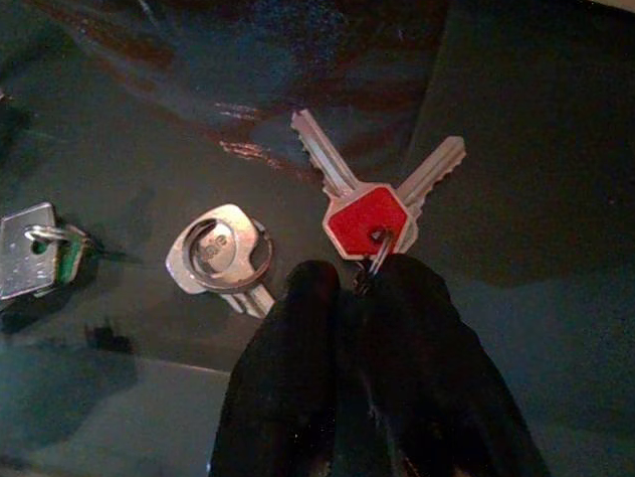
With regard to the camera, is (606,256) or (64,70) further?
(64,70)

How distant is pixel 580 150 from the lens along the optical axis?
119 millimetres

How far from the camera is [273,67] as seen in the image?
0.437 ft

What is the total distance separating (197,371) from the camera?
110 mm

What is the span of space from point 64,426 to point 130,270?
4.4 centimetres

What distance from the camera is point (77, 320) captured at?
11.7 centimetres

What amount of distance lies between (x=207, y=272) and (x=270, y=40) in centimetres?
8.1

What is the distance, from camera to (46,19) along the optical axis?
0.480 feet

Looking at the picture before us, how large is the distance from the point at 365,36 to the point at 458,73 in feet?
0.11

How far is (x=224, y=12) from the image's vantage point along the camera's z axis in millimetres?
139

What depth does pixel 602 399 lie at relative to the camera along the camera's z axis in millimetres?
101

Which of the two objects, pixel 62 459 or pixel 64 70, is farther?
pixel 64 70

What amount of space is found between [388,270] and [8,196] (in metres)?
0.12

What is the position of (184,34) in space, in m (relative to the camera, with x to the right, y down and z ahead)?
(-0.046, -0.070, 0.139)

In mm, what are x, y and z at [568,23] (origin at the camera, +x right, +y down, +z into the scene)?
(80, -68, 128)

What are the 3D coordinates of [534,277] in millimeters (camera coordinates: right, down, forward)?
(59, 11, 110)

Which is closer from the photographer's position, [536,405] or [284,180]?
[536,405]

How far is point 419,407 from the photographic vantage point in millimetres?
60

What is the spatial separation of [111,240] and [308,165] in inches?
2.49

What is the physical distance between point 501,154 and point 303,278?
7.4 centimetres

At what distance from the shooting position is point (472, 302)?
0.358 feet
